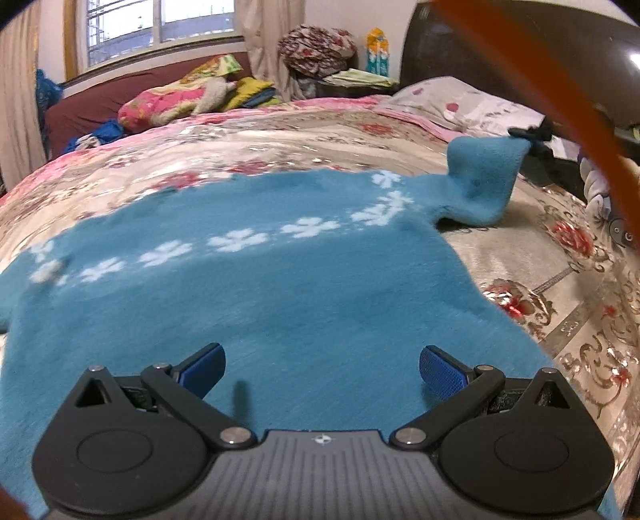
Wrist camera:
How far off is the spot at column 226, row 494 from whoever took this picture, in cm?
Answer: 4.1
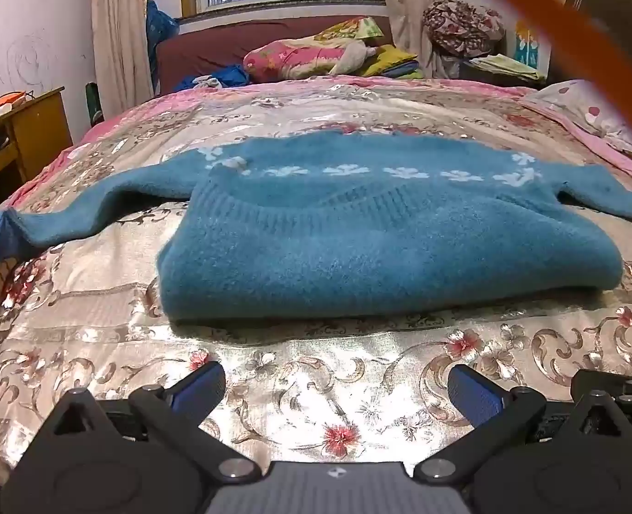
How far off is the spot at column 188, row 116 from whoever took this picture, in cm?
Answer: 80.5
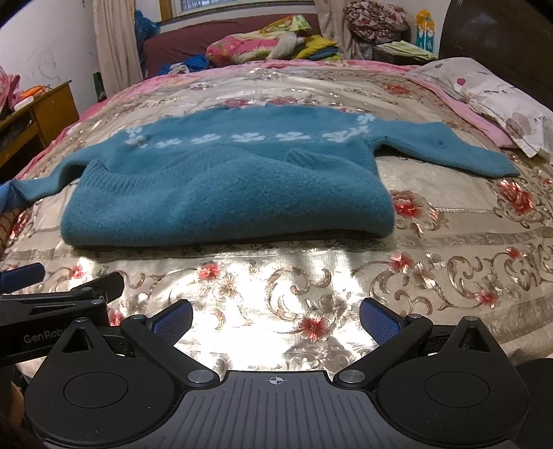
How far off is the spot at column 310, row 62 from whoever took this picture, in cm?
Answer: 103.4
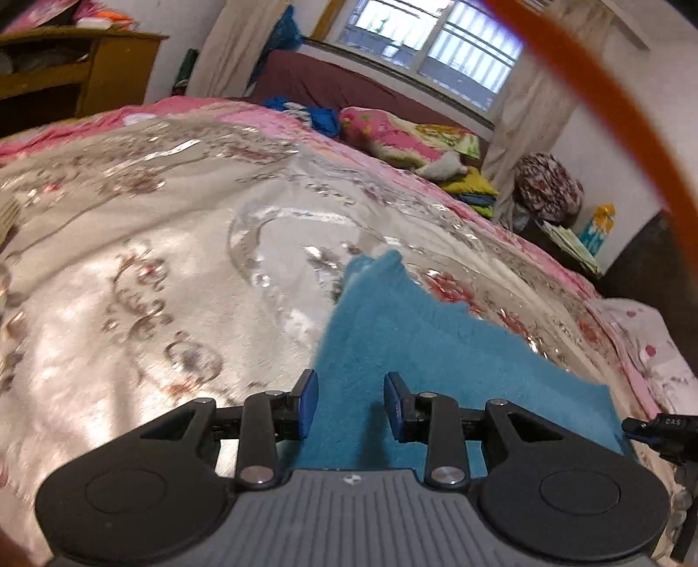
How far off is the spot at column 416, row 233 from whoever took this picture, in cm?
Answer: 58.5
